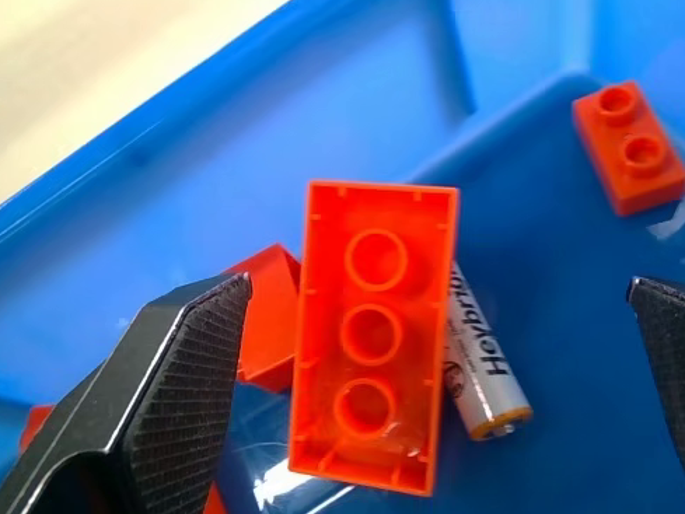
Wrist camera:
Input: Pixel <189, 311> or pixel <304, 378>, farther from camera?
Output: Pixel <304, 378>.
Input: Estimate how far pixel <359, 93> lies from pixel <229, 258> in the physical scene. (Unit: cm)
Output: 5.7 centimeters.
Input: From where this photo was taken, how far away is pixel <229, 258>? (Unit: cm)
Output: 15.3 centimeters.
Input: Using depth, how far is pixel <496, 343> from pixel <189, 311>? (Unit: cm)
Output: 8.4 centimeters.
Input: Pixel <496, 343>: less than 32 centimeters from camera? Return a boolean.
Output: True
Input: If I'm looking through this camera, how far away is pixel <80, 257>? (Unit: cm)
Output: 12.9 centimeters.
